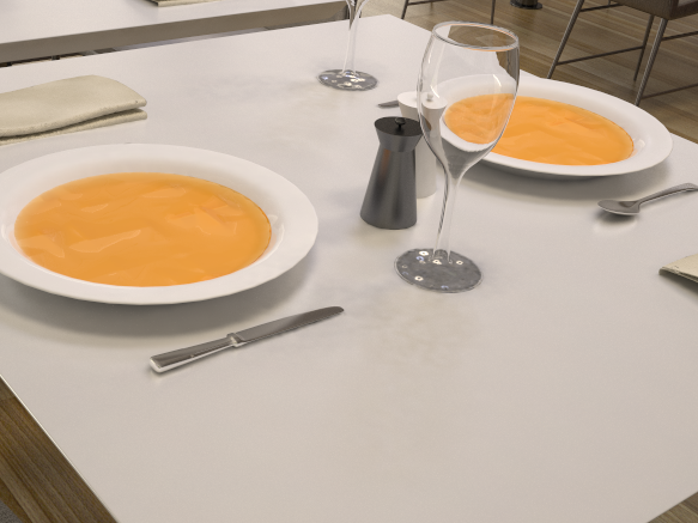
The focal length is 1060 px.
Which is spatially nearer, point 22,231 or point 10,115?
point 22,231

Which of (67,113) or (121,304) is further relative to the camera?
(67,113)

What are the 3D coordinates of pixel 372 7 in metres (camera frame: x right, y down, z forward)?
(0.10, -1.10, 4.58)

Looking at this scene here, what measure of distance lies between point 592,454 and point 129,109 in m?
0.73

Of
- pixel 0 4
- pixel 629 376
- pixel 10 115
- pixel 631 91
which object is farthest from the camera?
pixel 631 91

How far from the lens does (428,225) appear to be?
3.55 feet

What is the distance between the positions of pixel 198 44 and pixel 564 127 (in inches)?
21.5

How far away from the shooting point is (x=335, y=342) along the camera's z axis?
877 mm

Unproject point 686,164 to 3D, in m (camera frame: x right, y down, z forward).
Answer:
(0.41, -0.12, 1.29)

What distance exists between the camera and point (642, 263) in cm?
105

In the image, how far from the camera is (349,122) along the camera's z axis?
1.31 meters

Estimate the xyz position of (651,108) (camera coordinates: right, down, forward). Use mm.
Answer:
(1072, -543, 3770)

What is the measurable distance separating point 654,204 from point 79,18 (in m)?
0.89

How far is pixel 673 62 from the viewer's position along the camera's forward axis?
4.28 meters

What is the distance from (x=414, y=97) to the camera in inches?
44.1

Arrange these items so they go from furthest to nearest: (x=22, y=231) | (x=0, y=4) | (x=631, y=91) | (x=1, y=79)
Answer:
(x=631, y=91)
(x=0, y=4)
(x=1, y=79)
(x=22, y=231)

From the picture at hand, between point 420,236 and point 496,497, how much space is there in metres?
0.38

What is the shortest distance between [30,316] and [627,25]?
4.26 meters

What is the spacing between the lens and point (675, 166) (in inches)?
50.6

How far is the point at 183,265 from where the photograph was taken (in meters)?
0.93

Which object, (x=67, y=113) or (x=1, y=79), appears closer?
(x=67, y=113)

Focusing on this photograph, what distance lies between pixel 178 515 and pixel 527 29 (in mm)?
4086

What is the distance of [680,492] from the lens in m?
0.75
